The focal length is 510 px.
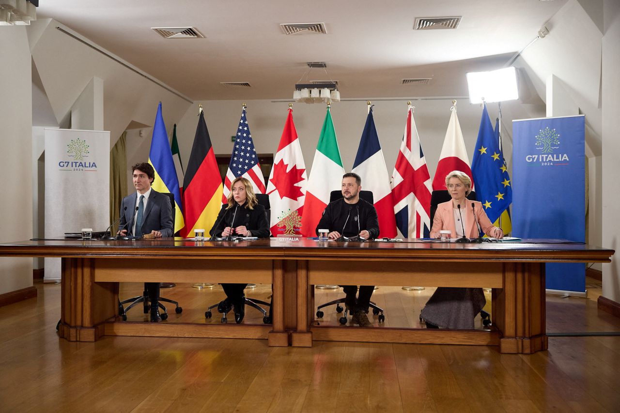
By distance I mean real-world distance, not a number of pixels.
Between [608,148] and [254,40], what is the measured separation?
12.6 ft

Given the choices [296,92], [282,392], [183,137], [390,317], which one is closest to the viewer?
[282,392]

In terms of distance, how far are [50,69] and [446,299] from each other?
15.8 ft

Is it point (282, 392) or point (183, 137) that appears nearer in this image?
point (282, 392)

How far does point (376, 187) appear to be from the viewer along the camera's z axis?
5969mm

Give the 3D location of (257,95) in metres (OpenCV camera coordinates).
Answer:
(-0.90, -1.94, 8.81)

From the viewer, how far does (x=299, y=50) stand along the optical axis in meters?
6.18

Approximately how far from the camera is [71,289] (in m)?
3.54

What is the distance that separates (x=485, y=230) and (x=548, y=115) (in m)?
2.53

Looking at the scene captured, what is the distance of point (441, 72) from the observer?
720 cm

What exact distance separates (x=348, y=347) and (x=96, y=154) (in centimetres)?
420

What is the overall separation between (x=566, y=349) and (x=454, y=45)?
3.87 m

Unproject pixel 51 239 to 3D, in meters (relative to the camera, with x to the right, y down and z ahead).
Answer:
(-1.96, 0.25, 3.85)

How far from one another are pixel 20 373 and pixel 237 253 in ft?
4.50

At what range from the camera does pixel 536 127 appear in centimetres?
544

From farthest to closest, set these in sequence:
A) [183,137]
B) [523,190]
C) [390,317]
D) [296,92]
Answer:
[183,137] > [296,92] > [523,190] > [390,317]

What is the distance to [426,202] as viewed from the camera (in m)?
5.95

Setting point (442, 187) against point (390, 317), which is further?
point (442, 187)

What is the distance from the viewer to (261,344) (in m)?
3.42

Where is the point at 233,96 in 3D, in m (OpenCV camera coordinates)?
(-1.35, -1.94, 8.93)

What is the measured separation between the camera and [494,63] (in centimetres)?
680

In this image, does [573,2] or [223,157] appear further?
[223,157]

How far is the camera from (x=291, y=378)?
275 cm
